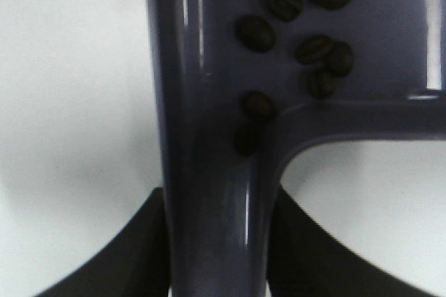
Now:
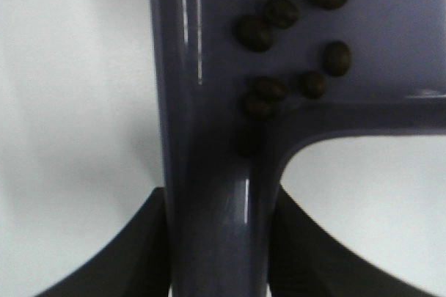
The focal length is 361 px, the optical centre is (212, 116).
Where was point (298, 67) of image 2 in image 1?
moved
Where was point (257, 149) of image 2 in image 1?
moved
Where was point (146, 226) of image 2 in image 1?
on the gripper
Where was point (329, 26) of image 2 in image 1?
moved
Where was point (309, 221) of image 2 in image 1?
on the gripper
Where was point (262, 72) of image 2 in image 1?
moved
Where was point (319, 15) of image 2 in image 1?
moved
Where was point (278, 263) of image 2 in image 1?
on the gripper
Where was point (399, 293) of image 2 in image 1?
on the gripper
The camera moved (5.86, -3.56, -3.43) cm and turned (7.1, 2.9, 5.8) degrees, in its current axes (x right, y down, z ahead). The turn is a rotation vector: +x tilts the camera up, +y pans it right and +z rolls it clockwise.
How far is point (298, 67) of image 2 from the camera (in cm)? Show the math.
Match in image 1: it moved, so can't triangulate
Depth by eye: about 11.2 cm
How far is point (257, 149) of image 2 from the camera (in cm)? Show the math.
Match in image 1: it moved, so can't triangulate
Depth by eye: about 11.9 cm
